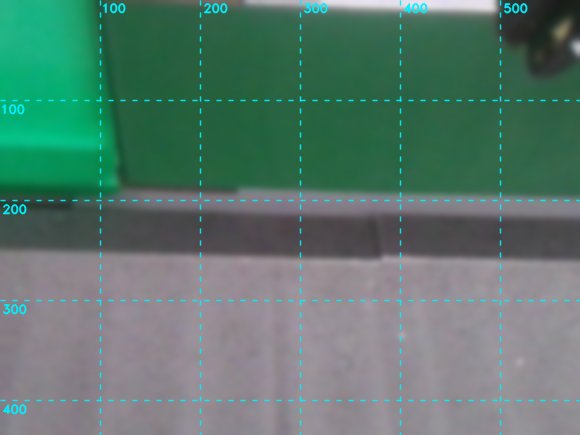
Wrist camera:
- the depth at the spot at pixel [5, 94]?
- As far as I can tell, the spot at pixel [5, 94] is 551 mm from the camera.
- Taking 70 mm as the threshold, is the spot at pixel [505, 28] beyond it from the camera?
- yep
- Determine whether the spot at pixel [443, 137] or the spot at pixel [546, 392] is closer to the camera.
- Weighing the spot at pixel [443, 137] against the spot at pixel [546, 392] for camera distance, the nearer is the spot at pixel [443, 137].
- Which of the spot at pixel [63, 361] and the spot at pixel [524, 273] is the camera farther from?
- Depth comparison of the spot at pixel [63, 361] and the spot at pixel [524, 273]: the farther is the spot at pixel [63, 361].
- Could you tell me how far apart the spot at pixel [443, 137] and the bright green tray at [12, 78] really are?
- Measured point to point, the spot at pixel [443, 137] and the bright green tray at [12, 78] are 291 mm apart.
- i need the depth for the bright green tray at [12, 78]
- The range from the camera to the bright green tray at [12, 78] is 540 mm.
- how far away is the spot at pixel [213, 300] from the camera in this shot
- Measured from the camera, the spot at pixel [213, 300] is 599 mm away.
